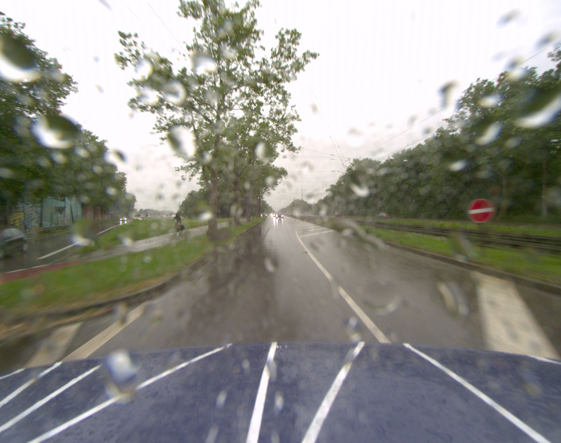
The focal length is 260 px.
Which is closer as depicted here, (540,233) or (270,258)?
(270,258)

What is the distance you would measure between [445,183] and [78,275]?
45126 mm

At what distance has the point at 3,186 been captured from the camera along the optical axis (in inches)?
762

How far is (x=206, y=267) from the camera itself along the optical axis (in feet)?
27.9

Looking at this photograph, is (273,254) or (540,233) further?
(540,233)

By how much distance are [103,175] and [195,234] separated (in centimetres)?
4794

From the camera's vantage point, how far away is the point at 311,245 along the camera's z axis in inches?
492

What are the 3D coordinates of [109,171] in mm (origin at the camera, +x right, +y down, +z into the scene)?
(-37054, -10837, 54922)

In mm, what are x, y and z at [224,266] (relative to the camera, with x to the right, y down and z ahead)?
(-1762, 1406, 8176)

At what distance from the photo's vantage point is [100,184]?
1836 inches

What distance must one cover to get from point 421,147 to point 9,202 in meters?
58.5

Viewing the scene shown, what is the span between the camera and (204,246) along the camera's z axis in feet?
39.7

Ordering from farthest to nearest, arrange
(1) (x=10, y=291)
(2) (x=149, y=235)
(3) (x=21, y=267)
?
(2) (x=149, y=235)
(3) (x=21, y=267)
(1) (x=10, y=291)

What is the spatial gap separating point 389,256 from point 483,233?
31.2ft

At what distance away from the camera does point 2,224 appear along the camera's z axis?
21.5 meters

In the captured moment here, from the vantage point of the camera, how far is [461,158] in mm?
35475

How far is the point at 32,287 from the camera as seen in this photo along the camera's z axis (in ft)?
19.9

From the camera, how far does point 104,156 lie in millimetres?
46228

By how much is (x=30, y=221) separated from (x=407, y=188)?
200ft

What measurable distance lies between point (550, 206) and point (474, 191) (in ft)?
25.7

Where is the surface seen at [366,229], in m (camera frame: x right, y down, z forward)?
(5.26, 0.46, 16.02)

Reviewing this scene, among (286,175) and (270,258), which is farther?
(286,175)

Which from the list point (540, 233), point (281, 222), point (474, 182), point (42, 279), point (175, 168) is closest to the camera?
point (42, 279)
